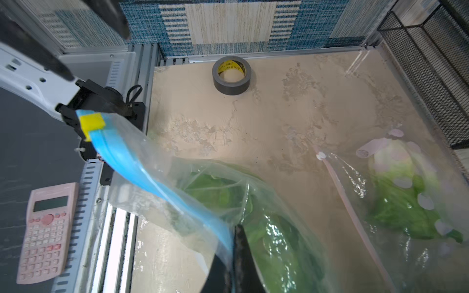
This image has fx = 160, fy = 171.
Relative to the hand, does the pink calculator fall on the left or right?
Left
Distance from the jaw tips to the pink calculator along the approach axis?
177 millimeters
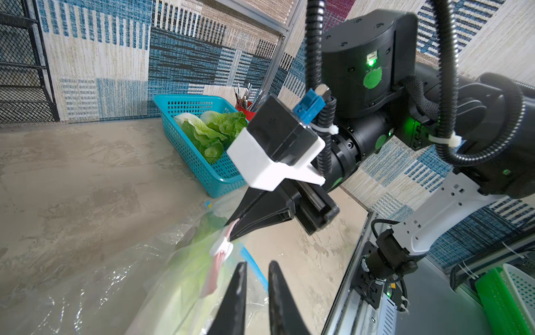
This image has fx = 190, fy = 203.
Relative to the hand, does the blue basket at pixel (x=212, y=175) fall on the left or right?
Left
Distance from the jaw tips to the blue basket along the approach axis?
296 millimeters
